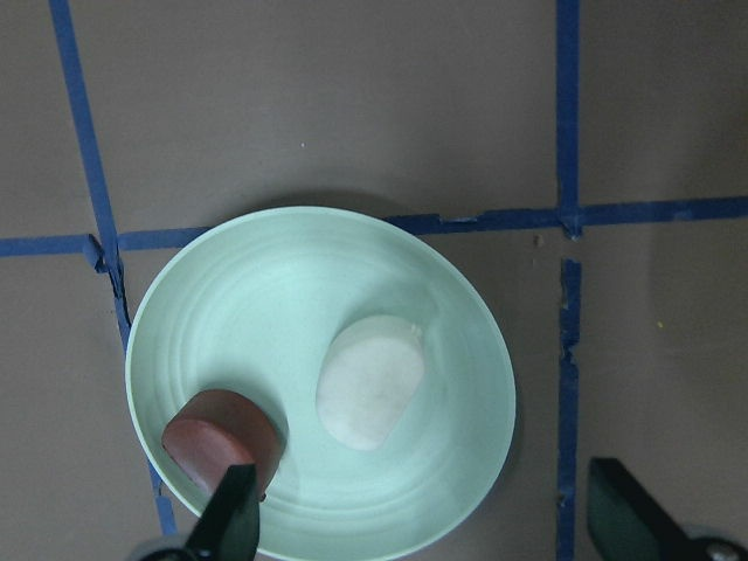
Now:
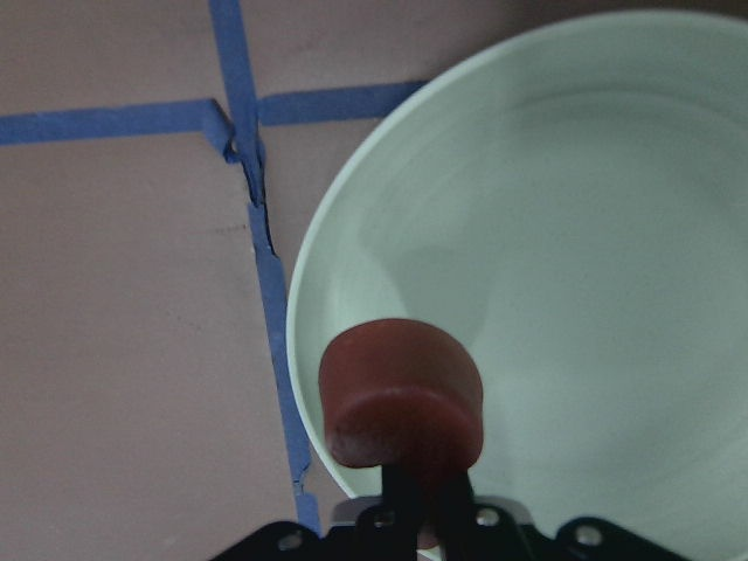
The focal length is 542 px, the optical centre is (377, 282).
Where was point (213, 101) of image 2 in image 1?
[90, 235]
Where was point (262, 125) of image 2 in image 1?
[121, 250]
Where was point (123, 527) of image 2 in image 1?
[34, 523]
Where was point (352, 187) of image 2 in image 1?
[163, 293]
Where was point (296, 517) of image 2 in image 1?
[157, 514]
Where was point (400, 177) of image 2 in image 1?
[198, 285]
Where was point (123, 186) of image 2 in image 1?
[35, 284]
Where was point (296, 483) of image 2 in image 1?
[155, 488]
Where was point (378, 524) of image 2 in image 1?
on the gripper
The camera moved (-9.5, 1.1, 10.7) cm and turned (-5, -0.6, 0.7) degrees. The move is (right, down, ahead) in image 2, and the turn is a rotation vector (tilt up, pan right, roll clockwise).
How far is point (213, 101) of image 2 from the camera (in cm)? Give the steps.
In image 1: (90, 235)
Lens distortion: small
With the camera's turn undone = (90, 235) rotated by (5, 0.6, -0.7) degrees = (93, 191)
Shift in x = 93 - 213 = -120 px
Pixels from centre = 93 - 377 = -284 px
Depth = (focal length × move right - pixels from centre × move ahead) / shift = (542 × (-9.5) - (-284) × 10.7) / (-120) = (-5149 - (-3038.8)) / (-120) = -2110.2 / (-120) = 17.6 cm
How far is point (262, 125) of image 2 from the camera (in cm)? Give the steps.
In image 1: (121, 250)
Lens distortion: small
With the camera's turn undone = (121, 250) rotated by (5, 0.6, -0.7) degrees = (125, 206)
Shift in x = 125 - 262 = -137 px
Pixels from centre = 125 - 377 = -252 px
Depth = (focal length × move right - pixels from centre × move ahead) / shift = (542 × (-9.5) - (-252) × 10.7) / (-137) = (-5149 - (-2696.4)) / (-137) = -2452.6 / (-137) = 17.9 cm
